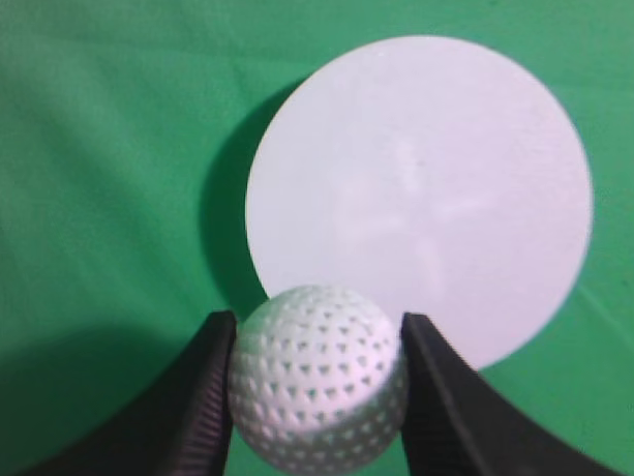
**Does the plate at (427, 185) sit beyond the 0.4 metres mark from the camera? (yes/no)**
No.

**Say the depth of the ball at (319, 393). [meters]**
Maybe 0.091 metres.

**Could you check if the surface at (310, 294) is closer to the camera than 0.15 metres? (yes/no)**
Yes.

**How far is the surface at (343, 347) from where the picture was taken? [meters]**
Roughly 0.094 metres.

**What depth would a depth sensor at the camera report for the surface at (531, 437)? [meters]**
0.074 metres.

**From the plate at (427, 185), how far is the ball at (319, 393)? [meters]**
About 0.105 metres, straight-line.

